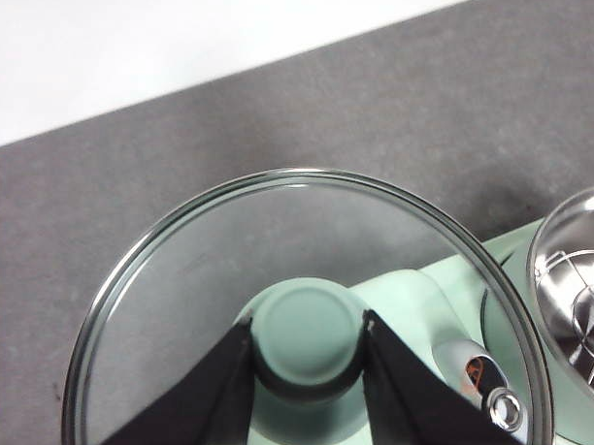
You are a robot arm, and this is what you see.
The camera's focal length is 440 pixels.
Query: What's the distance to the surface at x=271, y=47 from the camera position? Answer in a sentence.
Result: I'd say 51.6 centimetres.
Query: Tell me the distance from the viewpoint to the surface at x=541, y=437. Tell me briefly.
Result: Depth: 13.3 centimetres.
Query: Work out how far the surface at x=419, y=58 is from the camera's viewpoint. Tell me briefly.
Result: About 52.5 centimetres from the camera.
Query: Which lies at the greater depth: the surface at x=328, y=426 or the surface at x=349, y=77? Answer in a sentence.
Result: The surface at x=349, y=77 sits farther back.
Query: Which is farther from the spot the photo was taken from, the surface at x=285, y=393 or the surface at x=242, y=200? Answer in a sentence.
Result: The surface at x=242, y=200 is deeper.
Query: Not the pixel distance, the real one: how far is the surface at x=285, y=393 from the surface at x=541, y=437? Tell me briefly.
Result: ~8.6 centimetres
